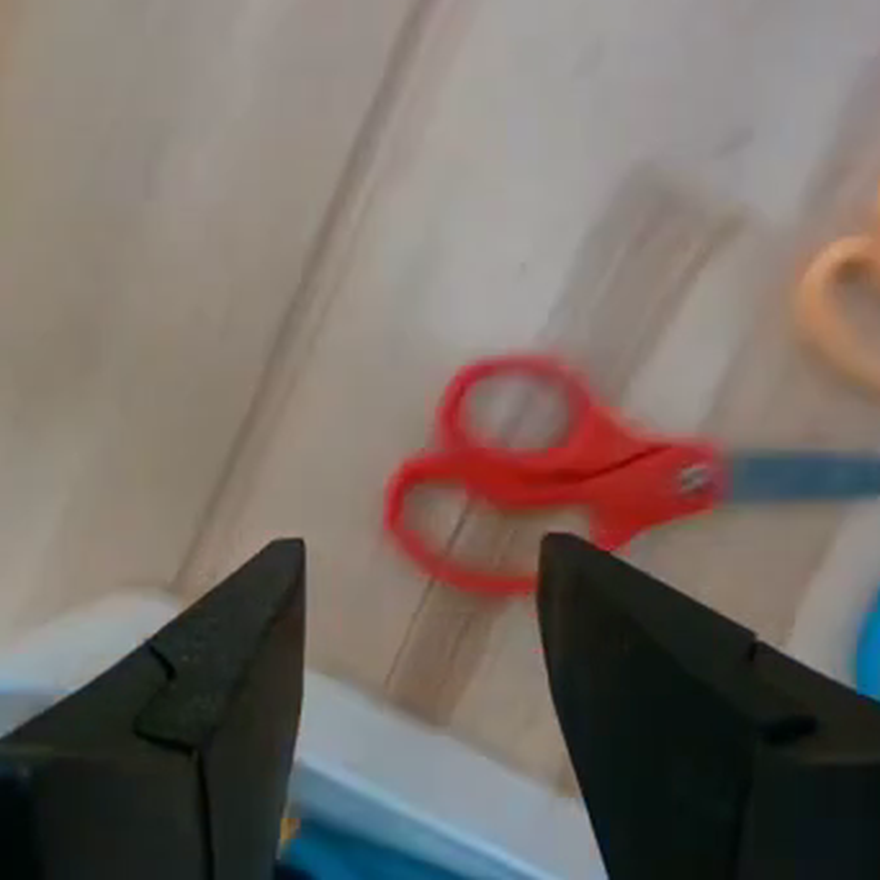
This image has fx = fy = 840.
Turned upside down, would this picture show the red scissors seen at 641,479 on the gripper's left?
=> yes
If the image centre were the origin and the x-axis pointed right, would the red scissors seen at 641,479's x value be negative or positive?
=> positive
